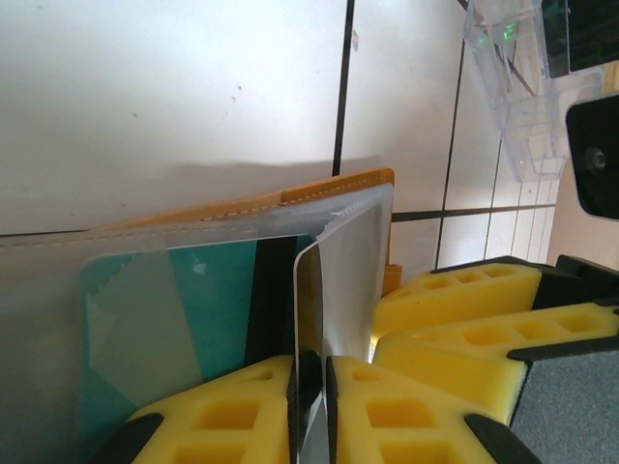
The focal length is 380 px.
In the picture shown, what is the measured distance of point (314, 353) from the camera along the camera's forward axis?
0.090 metres

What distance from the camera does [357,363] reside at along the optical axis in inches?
3.33

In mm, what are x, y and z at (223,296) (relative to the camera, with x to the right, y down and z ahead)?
(-17, 13, 79)

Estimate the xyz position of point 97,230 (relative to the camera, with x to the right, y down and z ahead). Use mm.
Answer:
(-37, -1, 66)

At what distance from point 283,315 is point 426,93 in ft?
0.389

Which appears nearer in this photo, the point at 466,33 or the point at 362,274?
the point at 362,274

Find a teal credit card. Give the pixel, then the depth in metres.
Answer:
(135, 319), 0.067 metres

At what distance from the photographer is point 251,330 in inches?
3.36

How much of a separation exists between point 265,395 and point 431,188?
5.46 inches

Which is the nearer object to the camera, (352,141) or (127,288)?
(127,288)

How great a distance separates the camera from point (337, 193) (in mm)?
116

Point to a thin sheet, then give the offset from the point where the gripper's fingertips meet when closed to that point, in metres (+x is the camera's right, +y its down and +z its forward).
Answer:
[309,302], offset (-0.001, -0.019, -0.010)

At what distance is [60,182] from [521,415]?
0.348ft

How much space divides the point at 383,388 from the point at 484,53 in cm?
20.4

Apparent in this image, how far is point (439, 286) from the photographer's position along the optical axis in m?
0.144

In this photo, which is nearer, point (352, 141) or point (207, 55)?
point (207, 55)

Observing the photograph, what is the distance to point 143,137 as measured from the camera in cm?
7.0

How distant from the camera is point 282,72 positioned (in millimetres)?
95

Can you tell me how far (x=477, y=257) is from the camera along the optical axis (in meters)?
0.265
